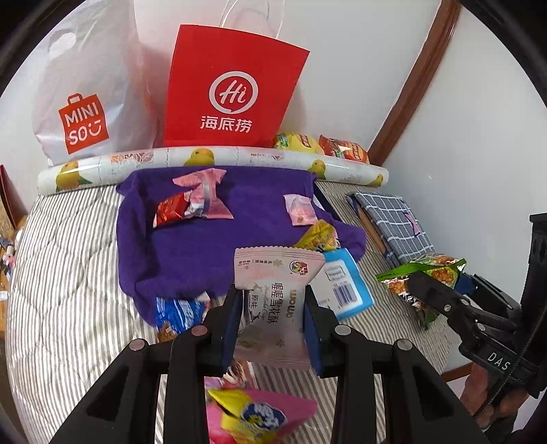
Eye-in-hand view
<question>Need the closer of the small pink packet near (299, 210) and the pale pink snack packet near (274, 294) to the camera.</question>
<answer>The pale pink snack packet</answer>
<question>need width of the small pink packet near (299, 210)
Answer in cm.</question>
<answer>Approximately 4.5 cm</answer>
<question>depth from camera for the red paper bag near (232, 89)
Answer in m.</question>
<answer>Approximately 0.286 m</answer>
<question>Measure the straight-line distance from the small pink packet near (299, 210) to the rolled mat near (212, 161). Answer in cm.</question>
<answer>Approximately 17.2 cm</answer>
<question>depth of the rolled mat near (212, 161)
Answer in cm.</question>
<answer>Approximately 33.1 cm</answer>
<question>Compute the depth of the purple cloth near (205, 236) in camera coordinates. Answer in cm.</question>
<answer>Approximately 28.5 cm</answer>
